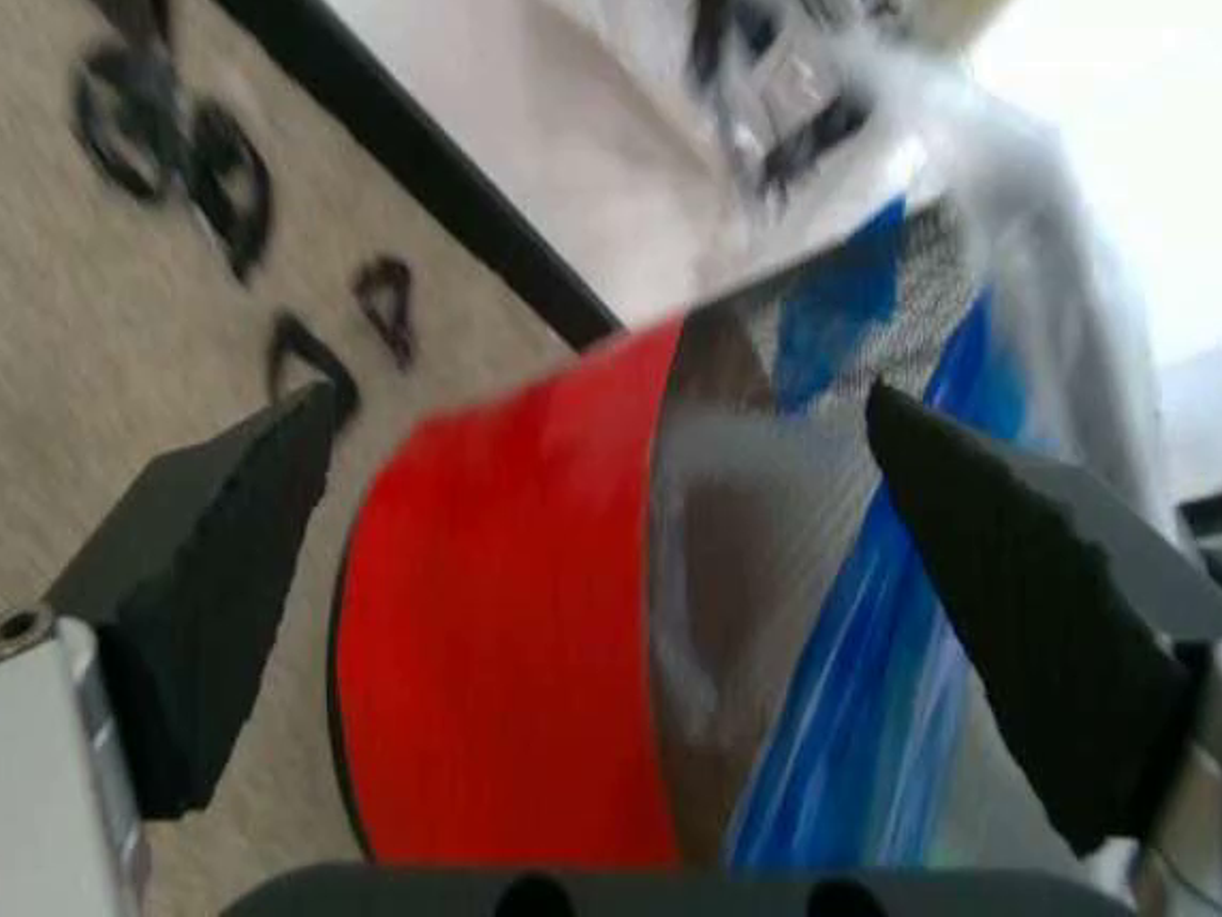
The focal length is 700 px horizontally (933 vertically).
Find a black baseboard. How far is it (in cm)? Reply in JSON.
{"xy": [421, 148], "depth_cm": 49.0}
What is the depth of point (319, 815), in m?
0.37
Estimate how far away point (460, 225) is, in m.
0.54
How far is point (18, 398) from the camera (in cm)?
30.1
